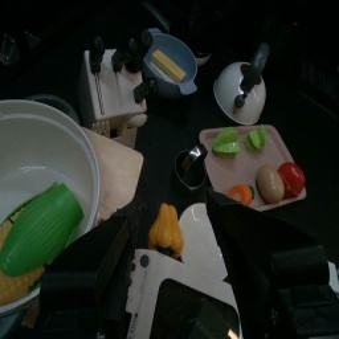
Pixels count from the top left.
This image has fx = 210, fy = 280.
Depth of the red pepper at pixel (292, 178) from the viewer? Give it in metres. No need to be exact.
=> 0.40m
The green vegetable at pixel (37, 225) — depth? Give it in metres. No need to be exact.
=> 0.20m
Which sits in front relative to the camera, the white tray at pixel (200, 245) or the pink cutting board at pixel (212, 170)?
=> The white tray
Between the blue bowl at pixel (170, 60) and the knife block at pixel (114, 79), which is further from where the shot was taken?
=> The blue bowl
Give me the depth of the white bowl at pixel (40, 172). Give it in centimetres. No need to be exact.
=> 27cm
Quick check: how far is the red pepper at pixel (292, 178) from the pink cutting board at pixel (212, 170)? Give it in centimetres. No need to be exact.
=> 16cm
